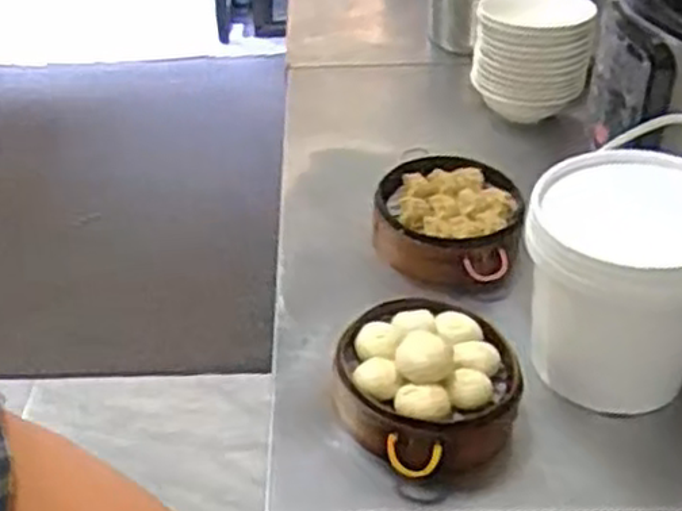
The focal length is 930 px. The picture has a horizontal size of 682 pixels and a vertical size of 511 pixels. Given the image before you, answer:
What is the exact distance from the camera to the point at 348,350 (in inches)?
35.82

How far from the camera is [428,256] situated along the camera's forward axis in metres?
1.04

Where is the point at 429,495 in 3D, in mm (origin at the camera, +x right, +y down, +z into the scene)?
(75, 205, 808)

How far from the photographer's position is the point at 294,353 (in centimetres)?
92.1

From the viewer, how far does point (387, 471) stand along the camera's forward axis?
832mm

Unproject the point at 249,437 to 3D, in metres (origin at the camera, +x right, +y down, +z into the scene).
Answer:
(-0.195, 0.385, 1.970)

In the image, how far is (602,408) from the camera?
0.91 meters

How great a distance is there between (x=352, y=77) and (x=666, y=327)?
0.83m

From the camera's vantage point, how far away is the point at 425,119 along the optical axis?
1.57 metres

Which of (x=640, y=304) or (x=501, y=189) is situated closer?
(x=640, y=304)

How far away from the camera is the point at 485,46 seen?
49.68 inches

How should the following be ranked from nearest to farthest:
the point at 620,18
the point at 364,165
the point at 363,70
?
1. the point at 620,18
2. the point at 363,70
3. the point at 364,165

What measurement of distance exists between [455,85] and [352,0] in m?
0.77

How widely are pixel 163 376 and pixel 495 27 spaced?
113.1 cm

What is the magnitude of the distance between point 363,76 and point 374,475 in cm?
83.9

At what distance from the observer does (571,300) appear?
2.774 ft

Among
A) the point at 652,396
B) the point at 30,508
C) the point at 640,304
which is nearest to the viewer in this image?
the point at 30,508

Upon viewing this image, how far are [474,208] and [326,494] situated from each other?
0.41m

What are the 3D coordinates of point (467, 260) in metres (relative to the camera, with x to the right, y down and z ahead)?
(0.137, 0.005, 1.030)

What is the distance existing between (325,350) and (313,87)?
28.84 inches

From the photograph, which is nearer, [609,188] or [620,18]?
[609,188]

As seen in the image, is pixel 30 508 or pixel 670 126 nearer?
pixel 30 508

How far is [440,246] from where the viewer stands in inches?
40.71
